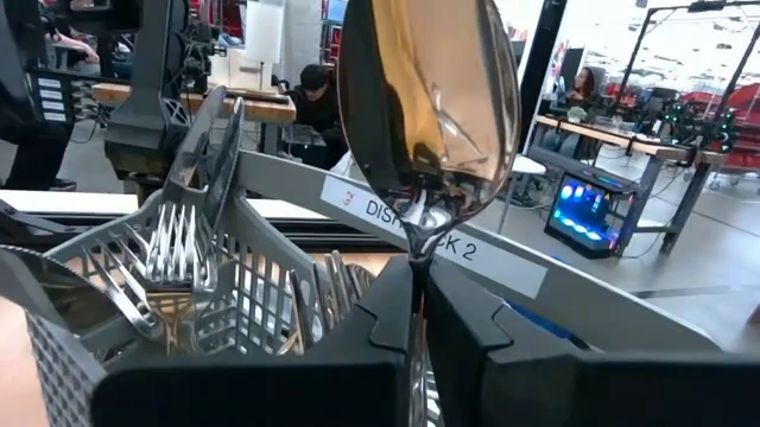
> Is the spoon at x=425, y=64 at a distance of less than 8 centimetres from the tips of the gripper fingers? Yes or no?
yes
